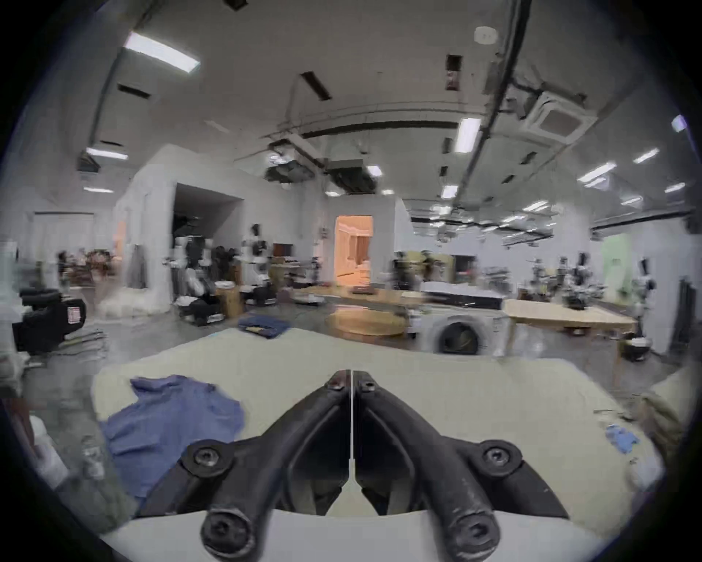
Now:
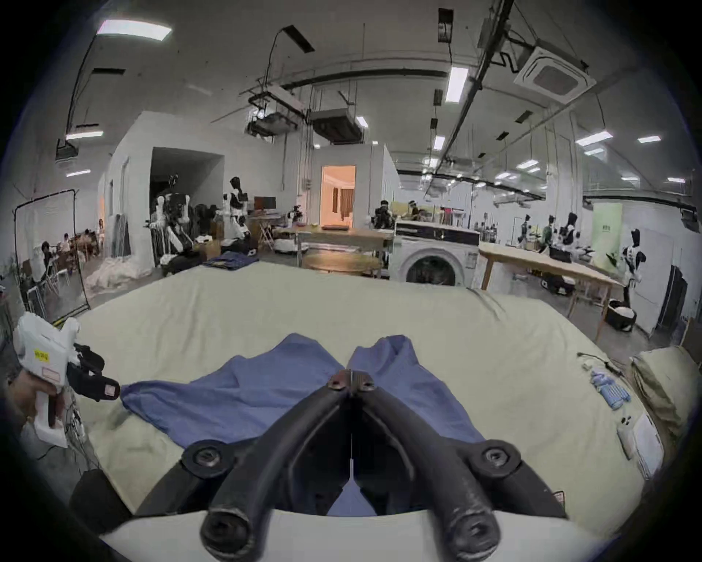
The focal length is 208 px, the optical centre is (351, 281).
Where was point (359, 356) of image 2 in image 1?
hidden
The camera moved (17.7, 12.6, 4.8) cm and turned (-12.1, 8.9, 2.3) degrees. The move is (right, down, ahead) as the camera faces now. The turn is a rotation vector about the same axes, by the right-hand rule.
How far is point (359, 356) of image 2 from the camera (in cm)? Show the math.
Same point in image 1: hidden, so can't triangulate
Depth by eye ≈ 44.4 cm
